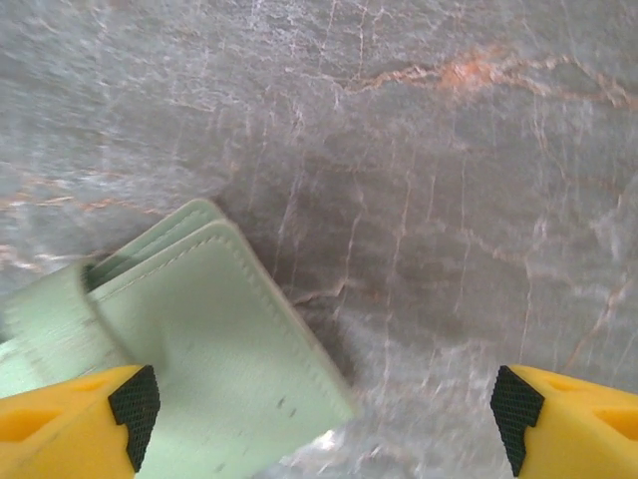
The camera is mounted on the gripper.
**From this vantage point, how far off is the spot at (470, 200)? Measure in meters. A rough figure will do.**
0.12 m

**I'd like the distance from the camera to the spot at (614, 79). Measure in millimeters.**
115 mm

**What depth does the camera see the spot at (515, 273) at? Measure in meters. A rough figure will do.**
0.12 m

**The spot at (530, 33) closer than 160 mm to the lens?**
yes

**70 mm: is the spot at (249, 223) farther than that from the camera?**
yes

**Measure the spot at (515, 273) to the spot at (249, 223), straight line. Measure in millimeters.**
85 mm

